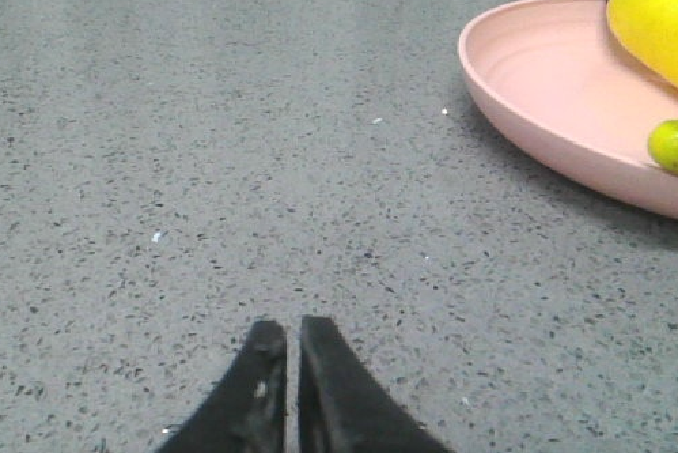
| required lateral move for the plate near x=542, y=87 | Right |
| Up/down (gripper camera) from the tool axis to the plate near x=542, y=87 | Up |
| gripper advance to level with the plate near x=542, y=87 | 0.223 meters |
